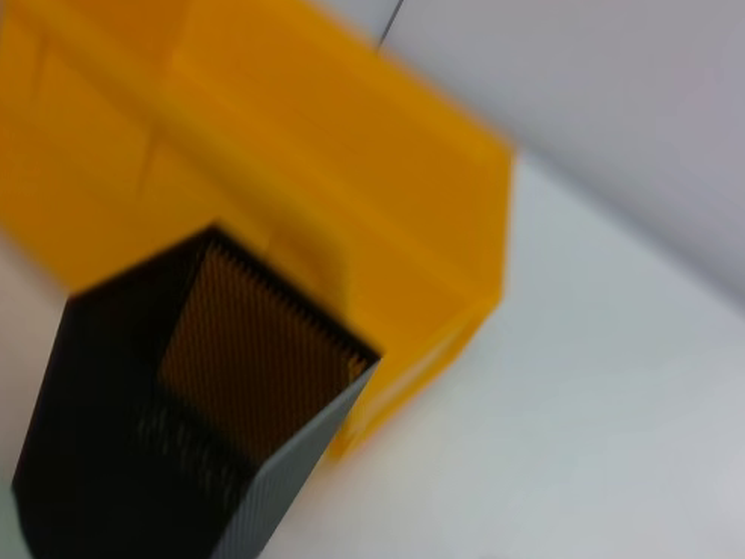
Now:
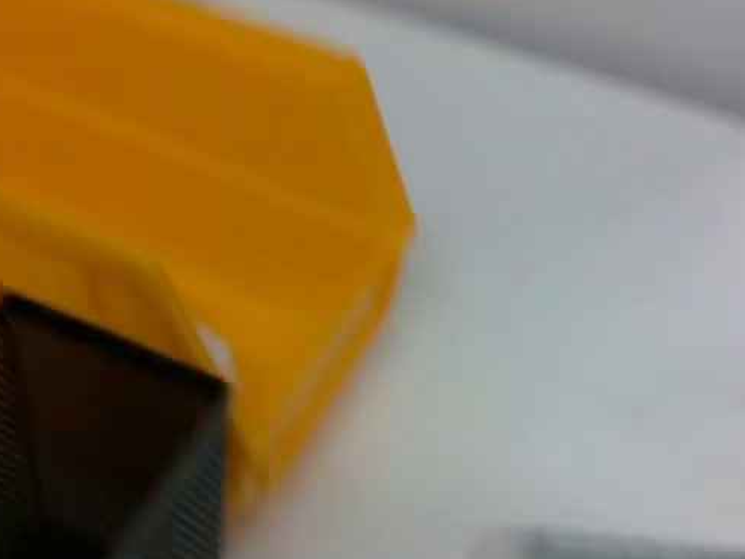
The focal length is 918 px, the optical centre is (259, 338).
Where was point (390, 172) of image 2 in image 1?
[501, 245]
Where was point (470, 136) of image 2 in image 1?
[534, 246]
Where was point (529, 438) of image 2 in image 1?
[535, 504]
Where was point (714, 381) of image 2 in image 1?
[690, 511]
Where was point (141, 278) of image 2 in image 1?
[324, 253]
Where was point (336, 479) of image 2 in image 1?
[374, 481]
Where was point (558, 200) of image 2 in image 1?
[596, 323]
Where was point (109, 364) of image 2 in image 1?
[280, 311]
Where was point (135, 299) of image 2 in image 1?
[308, 269]
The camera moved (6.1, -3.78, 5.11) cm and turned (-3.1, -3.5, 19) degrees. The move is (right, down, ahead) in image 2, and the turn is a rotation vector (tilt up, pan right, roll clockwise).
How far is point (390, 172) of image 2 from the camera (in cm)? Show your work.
Same point in image 1: (501, 245)
Lens distortion: small
Corrected for the turn = (501, 245) rotated by (3.1, 3.5, -19) degrees = (510, 108)
Shift in x = 510 − 390 = 120 px
Pixels from centre = 510 − 259 = 251 px
Depth = (focal length × move right − pixels from centre × move ahead) ÷ shift = (918 × 6.1 − 251 × 5.11) ÷ 120 = (5599.8 − 1282.61) ÷ 120 = 4317.19 ÷ 120 = 36.0 cm
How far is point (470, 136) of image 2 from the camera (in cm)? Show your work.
Same point in image 1: (534, 246)
Lens distortion: small
Corrected for the turn = (534, 246) rotated by (3.1, 3.5, -19) degrees = (543, 97)
Shift in x = 543 − 470 = 73 px
Pixels from centre = 543 − 259 = 284 px
Depth = (focal length × move right − pixels from centre × move ahead) ÷ shift = (918 × 6.1 − 284 × 5.11) ÷ 73 = (5599.8 − 1451.24) ÷ 73 = 4148.56 ÷ 73 = 56.8 cm
